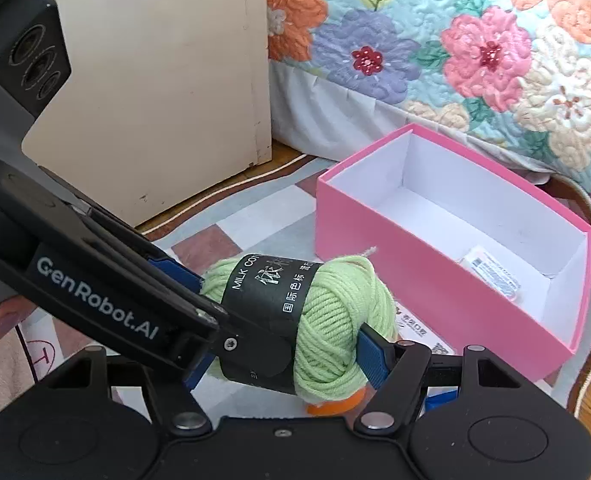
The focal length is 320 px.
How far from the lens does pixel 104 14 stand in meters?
0.23

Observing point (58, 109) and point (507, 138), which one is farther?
point (507, 138)

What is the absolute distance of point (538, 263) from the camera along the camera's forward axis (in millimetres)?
345

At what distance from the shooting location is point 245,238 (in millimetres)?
398

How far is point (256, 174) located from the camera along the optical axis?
1.643ft

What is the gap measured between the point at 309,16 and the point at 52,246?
0.48 m

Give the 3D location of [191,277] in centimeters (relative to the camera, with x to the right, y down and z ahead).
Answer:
(-5.7, 2.1, 16.8)

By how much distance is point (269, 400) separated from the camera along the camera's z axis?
256mm

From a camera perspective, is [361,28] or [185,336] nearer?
[185,336]

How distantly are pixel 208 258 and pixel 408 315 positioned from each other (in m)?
0.24

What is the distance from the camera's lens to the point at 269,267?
0.485 feet

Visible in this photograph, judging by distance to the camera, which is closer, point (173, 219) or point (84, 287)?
point (84, 287)

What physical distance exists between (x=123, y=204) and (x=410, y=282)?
35.5 cm

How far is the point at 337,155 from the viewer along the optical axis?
19.97 inches

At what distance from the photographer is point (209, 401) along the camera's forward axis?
0.25 m

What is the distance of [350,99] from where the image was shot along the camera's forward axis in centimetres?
45.9

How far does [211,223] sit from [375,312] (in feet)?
1.05

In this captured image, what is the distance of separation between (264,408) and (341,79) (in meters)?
0.45

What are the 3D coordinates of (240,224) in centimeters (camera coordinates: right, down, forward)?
(-7.2, -2.1, 41.7)

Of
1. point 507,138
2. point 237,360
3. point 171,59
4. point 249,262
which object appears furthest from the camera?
point 507,138

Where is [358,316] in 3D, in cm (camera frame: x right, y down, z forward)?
(2.7, 3.2, 13.0)

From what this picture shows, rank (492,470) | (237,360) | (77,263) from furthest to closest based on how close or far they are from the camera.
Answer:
(237,360) → (77,263) → (492,470)

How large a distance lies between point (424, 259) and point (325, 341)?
15.4 cm
